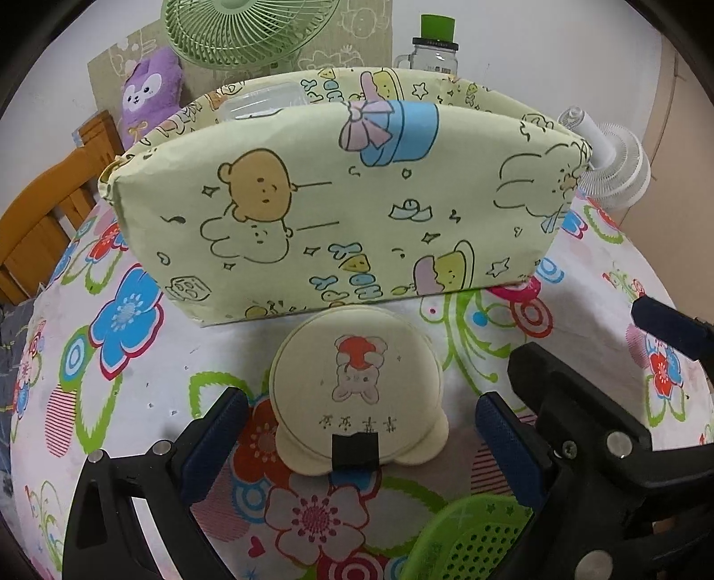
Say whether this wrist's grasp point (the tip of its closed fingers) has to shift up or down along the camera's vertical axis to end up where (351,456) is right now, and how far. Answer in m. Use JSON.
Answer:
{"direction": "down", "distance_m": 0.020}

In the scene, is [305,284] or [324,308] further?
[324,308]

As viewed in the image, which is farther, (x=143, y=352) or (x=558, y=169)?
(x=143, y=352)

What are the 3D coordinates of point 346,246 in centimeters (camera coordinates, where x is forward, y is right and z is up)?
(9.6, -0.5, 2.3)

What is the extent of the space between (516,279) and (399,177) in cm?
10.2

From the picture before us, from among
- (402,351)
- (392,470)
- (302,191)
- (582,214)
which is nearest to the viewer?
(302,191)

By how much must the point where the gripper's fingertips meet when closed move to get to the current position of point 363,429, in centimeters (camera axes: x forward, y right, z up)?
(-3.2, 0.2, -1.0)

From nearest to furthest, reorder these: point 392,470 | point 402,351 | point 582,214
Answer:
1. point 392,470
2. point 402,351
3. point 582,214

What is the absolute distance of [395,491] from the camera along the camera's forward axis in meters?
0.092

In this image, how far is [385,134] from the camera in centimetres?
6.2

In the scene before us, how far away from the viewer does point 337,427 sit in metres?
0.099

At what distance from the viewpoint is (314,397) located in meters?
0.106

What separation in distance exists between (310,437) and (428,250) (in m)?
0.087

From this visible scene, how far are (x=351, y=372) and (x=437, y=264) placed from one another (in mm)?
59

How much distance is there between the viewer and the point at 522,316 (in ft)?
0.449

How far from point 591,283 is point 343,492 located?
0.214 metres

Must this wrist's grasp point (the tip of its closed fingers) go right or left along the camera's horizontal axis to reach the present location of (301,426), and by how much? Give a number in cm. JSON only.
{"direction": "left", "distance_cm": 2.2}

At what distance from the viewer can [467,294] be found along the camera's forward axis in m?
0.145

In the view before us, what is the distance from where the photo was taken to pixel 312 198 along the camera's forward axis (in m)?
0.075

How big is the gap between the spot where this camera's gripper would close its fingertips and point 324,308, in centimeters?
4.0

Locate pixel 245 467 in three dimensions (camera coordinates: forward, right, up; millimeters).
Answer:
(96, -49, -66)

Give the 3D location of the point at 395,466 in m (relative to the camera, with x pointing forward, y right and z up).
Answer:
(0.098, 0.014, -0.063)

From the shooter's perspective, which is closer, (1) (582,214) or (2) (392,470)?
(2) (392,470)

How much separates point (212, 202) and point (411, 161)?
59 millimetres

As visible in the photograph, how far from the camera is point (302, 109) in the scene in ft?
0.181

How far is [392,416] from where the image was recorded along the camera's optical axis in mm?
103

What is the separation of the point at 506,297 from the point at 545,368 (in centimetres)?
9.2
